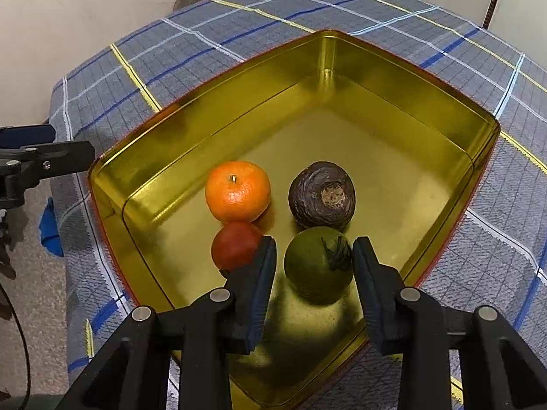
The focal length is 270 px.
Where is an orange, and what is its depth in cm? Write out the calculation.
Position in the image: (238, 189)
Endpoints: (205, 192), (270, 191)
Apparent span = sqrt((270 - 205)^2 + (192 - 191)^2) = 65 px
Real span ≈ 3.8 cm
Distance = focal length * real span / apparent span = 270 * 3.8 / 65 = 15.8 cm
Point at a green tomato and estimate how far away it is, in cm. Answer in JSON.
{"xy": [318, 268], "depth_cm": 10.8}
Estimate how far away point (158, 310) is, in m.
0.11
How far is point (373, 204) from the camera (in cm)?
17.5
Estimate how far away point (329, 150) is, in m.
0.20
